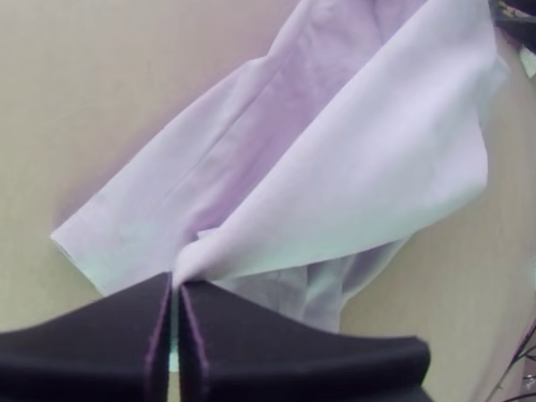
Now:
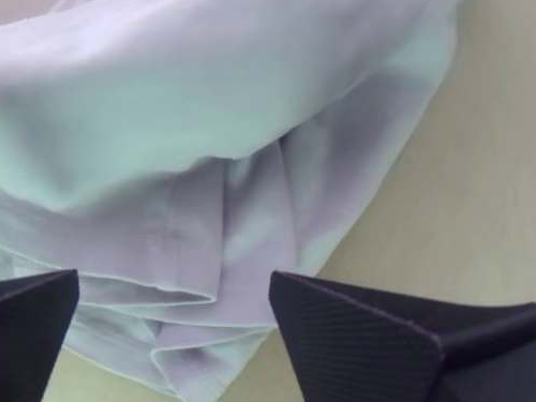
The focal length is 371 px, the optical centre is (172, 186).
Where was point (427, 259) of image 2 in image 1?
[399, 326]
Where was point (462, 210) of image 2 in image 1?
[427, 297]
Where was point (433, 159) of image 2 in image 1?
[415, 257]
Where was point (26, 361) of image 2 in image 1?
on the gripper
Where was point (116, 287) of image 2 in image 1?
hidden
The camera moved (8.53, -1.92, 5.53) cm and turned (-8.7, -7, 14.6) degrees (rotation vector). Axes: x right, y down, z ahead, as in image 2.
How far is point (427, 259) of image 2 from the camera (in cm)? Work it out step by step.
Same point in image 1: (399, 326)
Lens distortion: too large to triangulate
Depth ≈ 18.2 cm
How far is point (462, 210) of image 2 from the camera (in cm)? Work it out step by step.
Same point in image 1: (427, 297)
Lens distortion: too large to triangulate
Depth ≈ 18.7 cm
